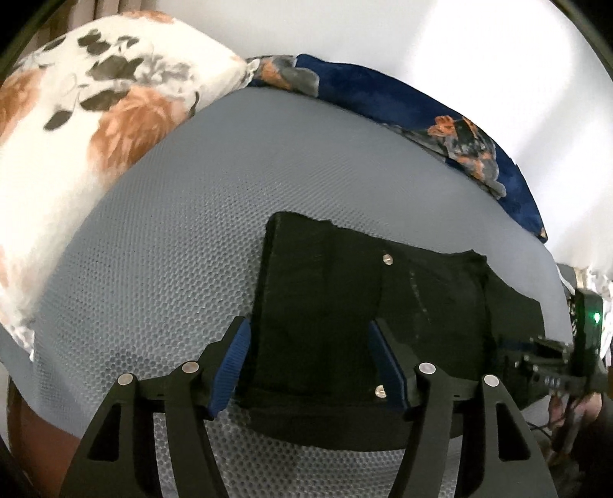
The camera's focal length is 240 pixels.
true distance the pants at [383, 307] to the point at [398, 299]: 2.1 centimetres
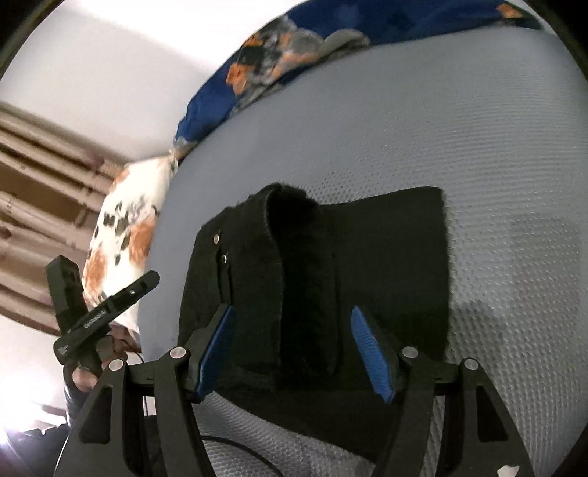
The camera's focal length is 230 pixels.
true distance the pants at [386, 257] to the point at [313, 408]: 14.1 centimetres
